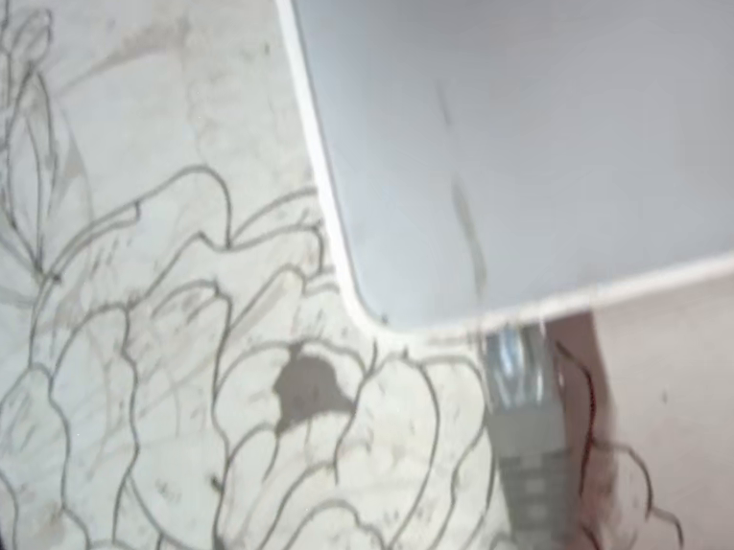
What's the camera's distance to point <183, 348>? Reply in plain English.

The camera is 5.4 inches from point <183, 348>.

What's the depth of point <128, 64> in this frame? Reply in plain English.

Estimated at 5.5 inches.

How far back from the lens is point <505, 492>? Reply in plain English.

Its depth is about 4.3 inches.

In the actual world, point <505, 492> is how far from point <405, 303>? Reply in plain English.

They're about 1.5 inches apart.

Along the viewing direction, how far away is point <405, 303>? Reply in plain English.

The depth is 3.8 inches.

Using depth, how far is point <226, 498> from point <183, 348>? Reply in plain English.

Roughly 1.1 inches.

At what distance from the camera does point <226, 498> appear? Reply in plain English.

5.2 inches or so.

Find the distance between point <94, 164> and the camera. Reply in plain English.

Somewhere near 5.6 inches.

